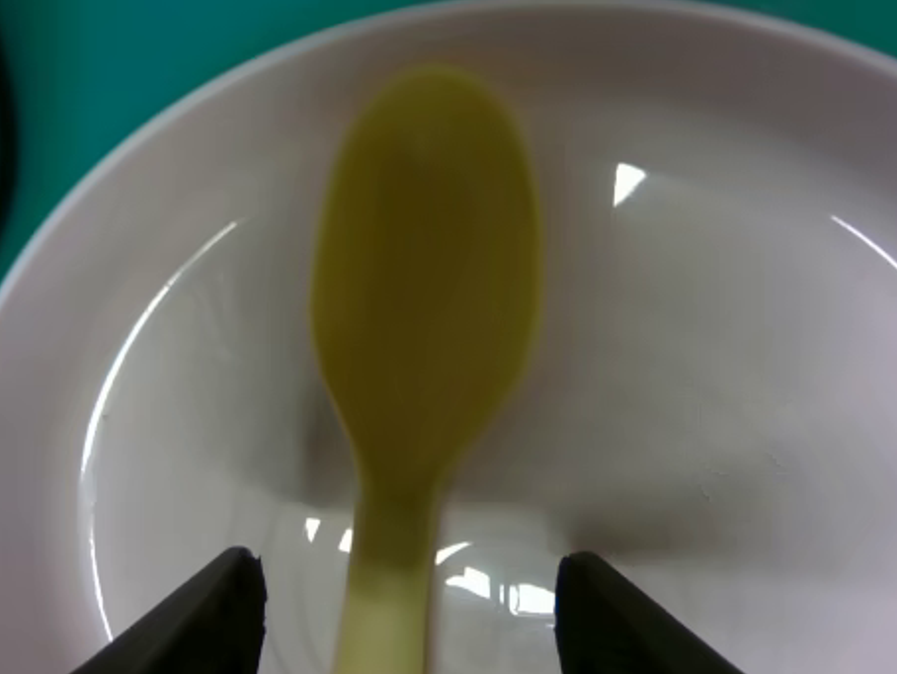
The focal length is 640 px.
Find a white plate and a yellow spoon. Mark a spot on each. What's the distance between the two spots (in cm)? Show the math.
White plate: at (765, 433), depth ≈ 9.6 cm
Yellow spoon: at (427, 250), depth ≈ 9.5 cm
Difference across the image ≈ 5.8 cm
Depth difference = 9.6 - 9.5 = 0.1 cm
Straight-line distance = sqrt(difference across the image^2 + depth difference^2) = sqrt(5.8^2 + 0.1^2) = 5.8 cm
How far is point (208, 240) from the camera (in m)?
0.096
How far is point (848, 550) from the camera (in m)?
0.097
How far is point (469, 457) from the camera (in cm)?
10.5
